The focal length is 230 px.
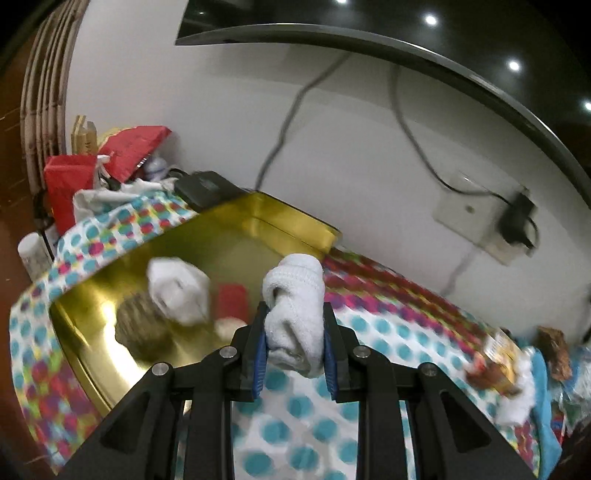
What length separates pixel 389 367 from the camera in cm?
6.7

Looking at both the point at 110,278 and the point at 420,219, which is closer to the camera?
the point at 110,278

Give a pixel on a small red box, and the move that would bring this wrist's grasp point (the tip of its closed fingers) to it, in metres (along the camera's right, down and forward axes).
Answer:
(231, 299), offset (-0.061, 0.009, 0.076)

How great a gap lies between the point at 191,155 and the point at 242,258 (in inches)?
13.09

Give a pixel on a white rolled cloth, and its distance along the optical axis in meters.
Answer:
[177,292], 0.173 meters

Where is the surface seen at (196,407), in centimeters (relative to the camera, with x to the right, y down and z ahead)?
(-2.8, 4.5, 4.9)

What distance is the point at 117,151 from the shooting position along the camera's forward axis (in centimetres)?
38.3

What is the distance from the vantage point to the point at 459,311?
0.321 meters

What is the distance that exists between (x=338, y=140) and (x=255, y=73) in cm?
20.2

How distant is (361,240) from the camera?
0.378 m

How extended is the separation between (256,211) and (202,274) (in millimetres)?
190

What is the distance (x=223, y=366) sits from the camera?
6.9 cm

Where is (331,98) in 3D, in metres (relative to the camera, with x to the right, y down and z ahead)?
(0.056, -0.233, 0.288)

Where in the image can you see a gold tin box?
[96,299]

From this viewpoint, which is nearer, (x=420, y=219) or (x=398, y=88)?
(x=398, y=88)

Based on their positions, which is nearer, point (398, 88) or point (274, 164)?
point (398, 88)

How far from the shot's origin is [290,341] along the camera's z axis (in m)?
0.095

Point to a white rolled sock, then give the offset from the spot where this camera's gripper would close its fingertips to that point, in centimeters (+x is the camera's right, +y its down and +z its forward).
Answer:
[296,307], offset (0.0, -1.1, -2.8)

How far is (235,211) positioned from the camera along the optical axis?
331mm

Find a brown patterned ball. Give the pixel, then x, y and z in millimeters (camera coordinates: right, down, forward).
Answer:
(140, 329), at (-118, 60, 139)

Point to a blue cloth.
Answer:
[542,403]

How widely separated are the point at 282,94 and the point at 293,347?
1.237ft

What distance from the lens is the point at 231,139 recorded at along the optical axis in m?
0.399
